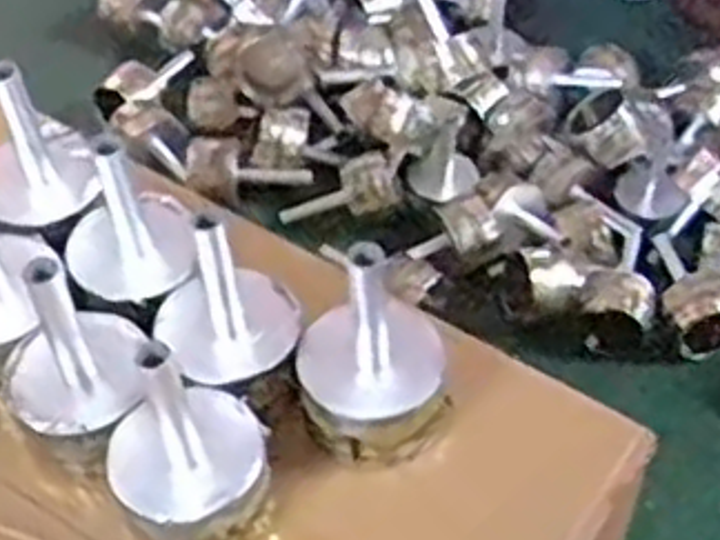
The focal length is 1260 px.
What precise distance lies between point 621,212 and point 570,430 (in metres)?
0.59

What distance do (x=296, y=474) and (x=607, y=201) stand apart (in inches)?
26.56

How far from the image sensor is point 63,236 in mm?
589

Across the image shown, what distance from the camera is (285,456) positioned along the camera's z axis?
21.43 inches

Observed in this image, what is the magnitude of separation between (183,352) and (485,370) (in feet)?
0.45

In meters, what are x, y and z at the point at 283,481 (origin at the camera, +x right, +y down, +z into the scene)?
(-0.033, 0.090, 0.539)

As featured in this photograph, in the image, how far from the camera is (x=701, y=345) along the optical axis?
1.01 m

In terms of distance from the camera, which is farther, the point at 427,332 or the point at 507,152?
the point at 507,152

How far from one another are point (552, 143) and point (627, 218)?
0.11 m

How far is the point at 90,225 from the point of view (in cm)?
58.8

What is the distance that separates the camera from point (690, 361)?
40.09 inches

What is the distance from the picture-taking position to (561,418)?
556 mm

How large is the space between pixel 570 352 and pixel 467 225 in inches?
5.44

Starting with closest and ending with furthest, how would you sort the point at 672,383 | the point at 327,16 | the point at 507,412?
the point at 507,412 → the point at 672,383 → the point at 327,16

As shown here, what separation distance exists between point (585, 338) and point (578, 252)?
0.240ft

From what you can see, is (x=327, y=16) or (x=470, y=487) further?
(x=327, y=16)

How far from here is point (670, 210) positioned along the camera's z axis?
109.4 cm

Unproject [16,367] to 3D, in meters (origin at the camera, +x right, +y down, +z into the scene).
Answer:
(-0.145, 0.042, 0.541)

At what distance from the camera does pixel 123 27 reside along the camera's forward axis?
130.0cm

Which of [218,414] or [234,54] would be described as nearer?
[218,414]

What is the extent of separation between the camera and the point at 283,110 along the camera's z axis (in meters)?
1.16

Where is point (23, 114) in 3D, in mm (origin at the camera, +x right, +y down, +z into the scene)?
(-151, -70, 578)

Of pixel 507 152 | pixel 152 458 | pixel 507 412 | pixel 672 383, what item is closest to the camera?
pixel 152 458
